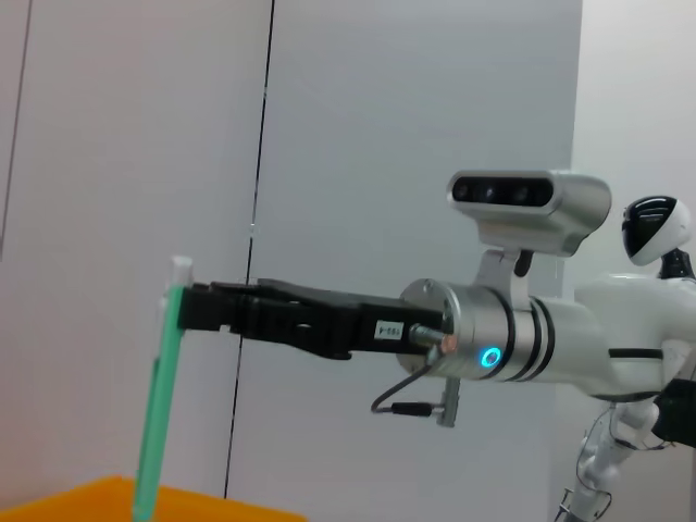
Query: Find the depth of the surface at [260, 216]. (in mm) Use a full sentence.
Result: In this image, the depth of the surface at [260, 216] is roughly 899 mm.
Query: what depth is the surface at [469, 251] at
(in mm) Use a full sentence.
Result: Measured from the camera, the surface at [469, 251] is 819 mm away.
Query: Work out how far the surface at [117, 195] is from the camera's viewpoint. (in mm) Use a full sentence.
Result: The distance from the camera to the surface at [117, 195] is 635 mm.
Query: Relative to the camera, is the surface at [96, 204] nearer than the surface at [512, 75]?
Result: yes
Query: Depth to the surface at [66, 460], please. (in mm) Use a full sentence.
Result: The depth of the surface at [66, 460] is 590 mm.
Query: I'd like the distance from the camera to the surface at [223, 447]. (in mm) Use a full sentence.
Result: Relative to the camera, the surface at [223, 447] sits at a depth of 871 mm.
